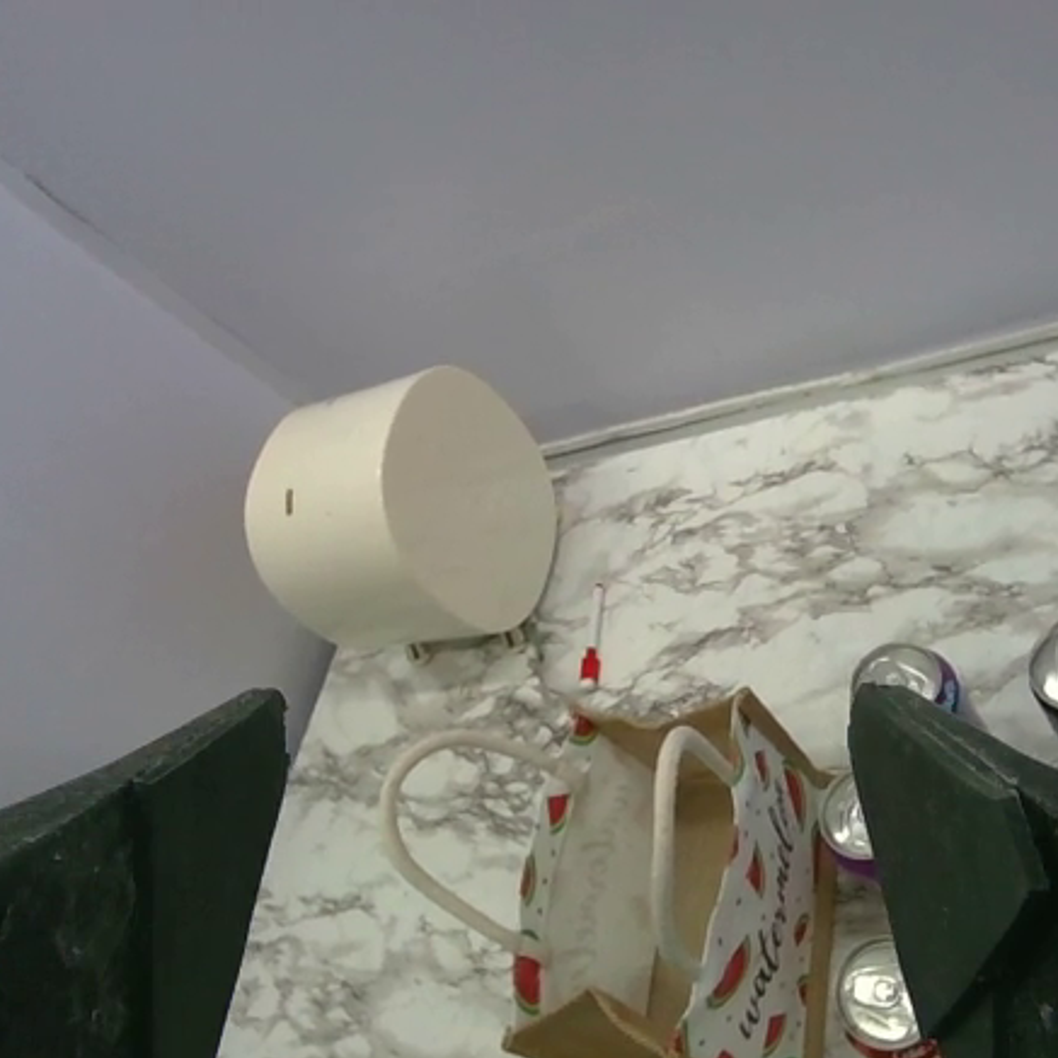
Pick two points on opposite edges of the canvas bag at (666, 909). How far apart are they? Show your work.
True size ≈ 24.5 cm
Opposite edges: (444, 909), (831, 909)
Size in pixels = 831 - 444 = 387 px
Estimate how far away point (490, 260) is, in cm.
86.3
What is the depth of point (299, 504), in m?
0.80
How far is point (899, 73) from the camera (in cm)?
64.7
